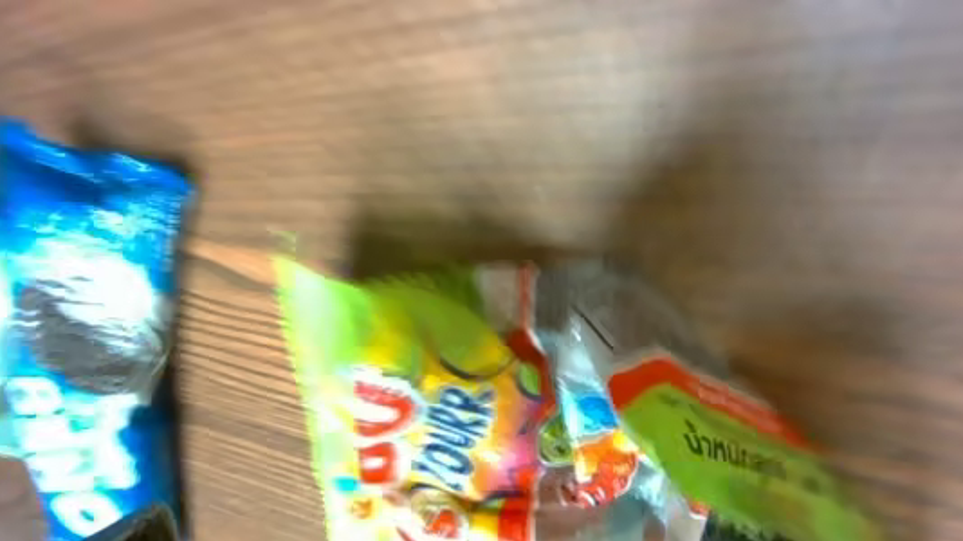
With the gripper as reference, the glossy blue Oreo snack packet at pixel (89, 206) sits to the left.
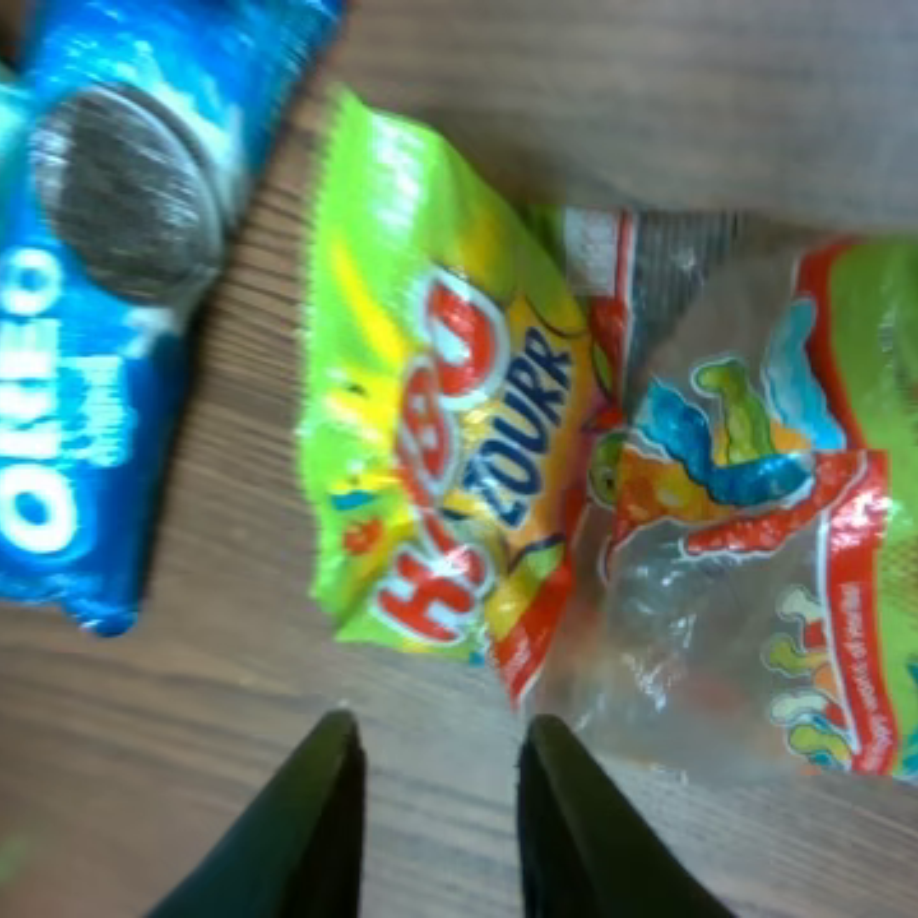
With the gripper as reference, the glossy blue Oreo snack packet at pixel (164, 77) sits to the left.
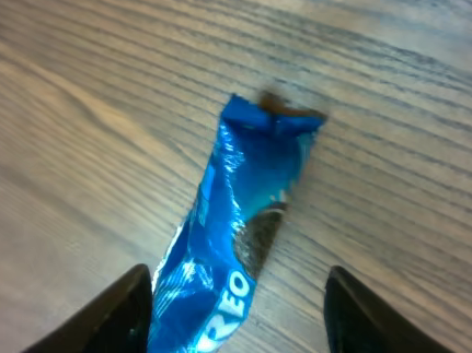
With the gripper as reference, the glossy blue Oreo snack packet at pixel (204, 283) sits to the left.
